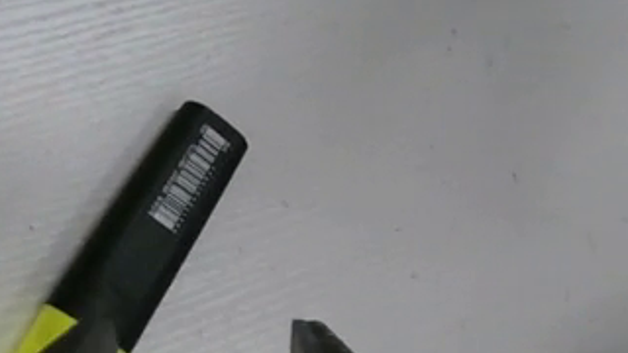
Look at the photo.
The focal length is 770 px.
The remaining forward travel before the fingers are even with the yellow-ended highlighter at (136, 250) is 5.2 centimeters.
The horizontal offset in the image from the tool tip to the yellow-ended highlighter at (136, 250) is 2.0 centimeters to the left.
